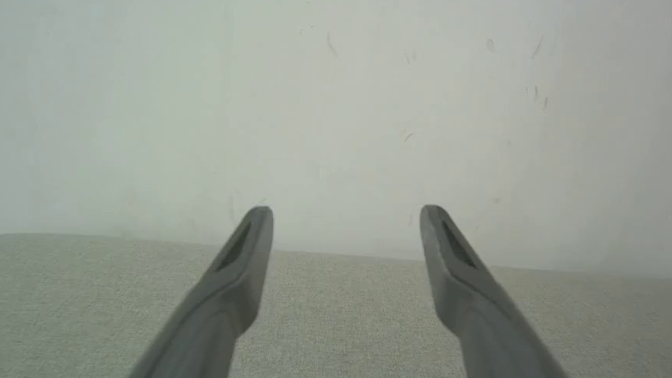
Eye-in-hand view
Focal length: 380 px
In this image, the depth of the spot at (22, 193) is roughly 21.3 inches.
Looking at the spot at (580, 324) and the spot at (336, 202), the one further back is the spot at (336, 202).
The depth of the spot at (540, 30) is 17.5 inches.
